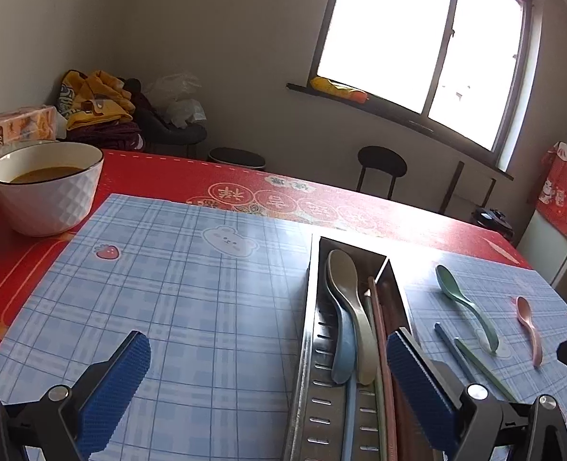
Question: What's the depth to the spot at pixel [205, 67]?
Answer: Approx. 1.056 metres.

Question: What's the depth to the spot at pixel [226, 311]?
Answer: Approx. 0.235 metres.

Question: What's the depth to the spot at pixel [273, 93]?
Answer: Approx. 1.157 metres.

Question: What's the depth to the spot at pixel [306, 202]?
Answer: Approx. 0.502 metres.

